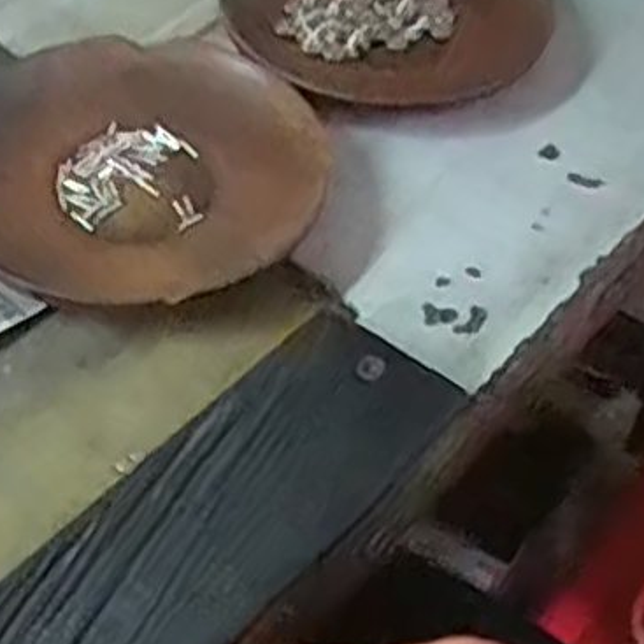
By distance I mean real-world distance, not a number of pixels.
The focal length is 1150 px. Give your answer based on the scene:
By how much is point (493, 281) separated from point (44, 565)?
0.156 m

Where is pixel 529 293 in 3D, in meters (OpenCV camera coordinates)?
(0.061, -0.008, 0.342)

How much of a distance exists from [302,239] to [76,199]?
0.230 ft

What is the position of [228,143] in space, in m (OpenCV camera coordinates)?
(-0.029, -0.056, 0.360)

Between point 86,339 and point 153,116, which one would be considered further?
point 153,116

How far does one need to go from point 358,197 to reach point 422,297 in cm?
3.8

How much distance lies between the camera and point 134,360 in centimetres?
31.4

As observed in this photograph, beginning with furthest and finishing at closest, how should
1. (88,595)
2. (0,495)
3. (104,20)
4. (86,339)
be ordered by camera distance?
(104,20) → (86,339) → (0,495) → (88,595)

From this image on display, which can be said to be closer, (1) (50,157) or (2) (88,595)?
(2) (88,595)

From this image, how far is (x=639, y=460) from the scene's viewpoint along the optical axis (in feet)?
3.199

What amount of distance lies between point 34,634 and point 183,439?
0.197 feet

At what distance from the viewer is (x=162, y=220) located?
34.3cm

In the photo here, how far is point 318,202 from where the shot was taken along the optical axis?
34.1cm

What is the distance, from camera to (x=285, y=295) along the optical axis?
33.0 centimetres

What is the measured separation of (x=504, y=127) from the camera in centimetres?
38.6

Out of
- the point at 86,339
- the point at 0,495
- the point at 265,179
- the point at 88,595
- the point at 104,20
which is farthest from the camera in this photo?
the point at 104,20

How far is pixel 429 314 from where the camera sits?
0.335 m

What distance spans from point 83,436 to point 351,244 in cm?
10.0

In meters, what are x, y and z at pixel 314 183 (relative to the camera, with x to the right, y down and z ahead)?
(-0.002, -0.042, 0.346)

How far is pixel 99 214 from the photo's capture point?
342 millimetres

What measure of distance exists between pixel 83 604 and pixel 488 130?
21.0 centimetres

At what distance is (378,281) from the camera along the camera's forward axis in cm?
34.2

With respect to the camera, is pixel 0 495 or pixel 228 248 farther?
pixel 228 248
